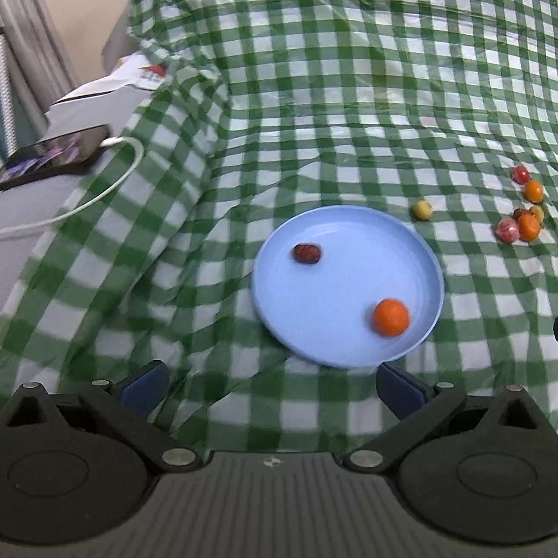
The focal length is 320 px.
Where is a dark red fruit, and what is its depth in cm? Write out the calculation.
Location: (304, 253)
Edge pixels: (292, 253), (321, 253)
Span in the image = 321 − 292 = 29 px
Physical span ≈ 3.2 cm
Depth = focal length × physical span ÷ span in the image = 320 × 3.2 ÷ 29 = 35.3 cm
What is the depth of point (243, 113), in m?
0.550
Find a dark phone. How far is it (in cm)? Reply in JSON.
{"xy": [70, 153], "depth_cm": 26.4}
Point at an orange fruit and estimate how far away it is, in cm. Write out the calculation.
Location: (390, 316)
Edge pixels: (391, 298), (391, 336)
Span in the image = 336 − 298 = 38 px
Physical span ≈ 3.6 cm
Depth = focal length × physical span ÷ span in the image = 320 × 3.6 ÷ 38 = 30.3 cm
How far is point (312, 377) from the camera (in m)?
0.284
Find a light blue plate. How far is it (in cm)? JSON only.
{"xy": [318, 308], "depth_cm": 32.1}
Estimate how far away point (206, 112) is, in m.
0.482
